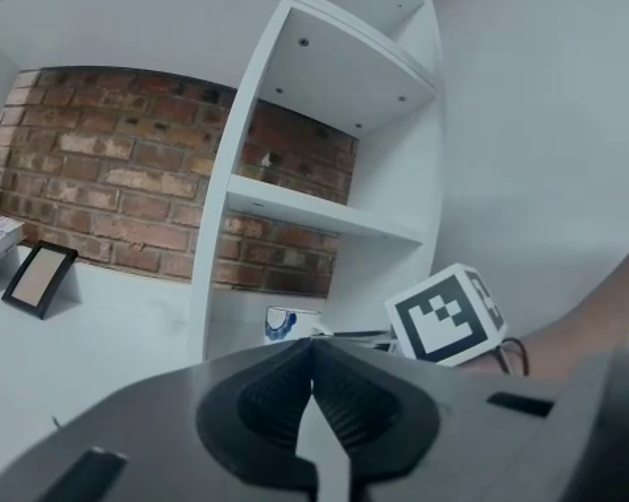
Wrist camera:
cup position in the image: x=282, y=323
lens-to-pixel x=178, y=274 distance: 16.2 inches.
